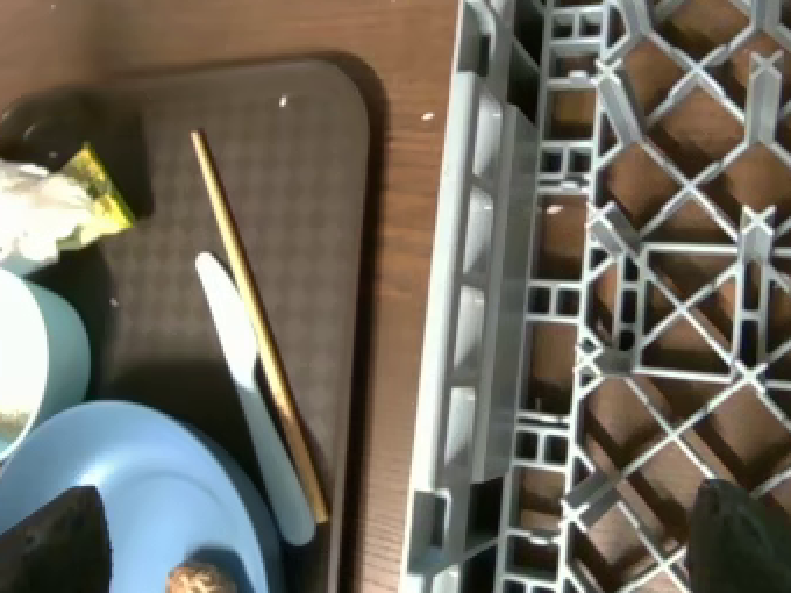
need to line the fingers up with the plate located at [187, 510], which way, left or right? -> left
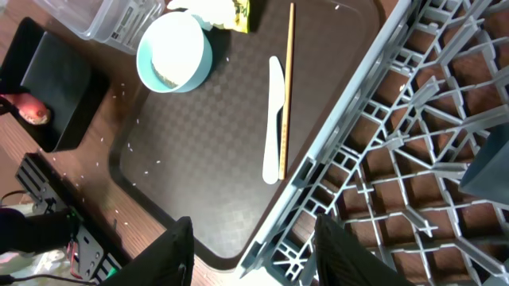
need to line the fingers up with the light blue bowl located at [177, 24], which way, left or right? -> left
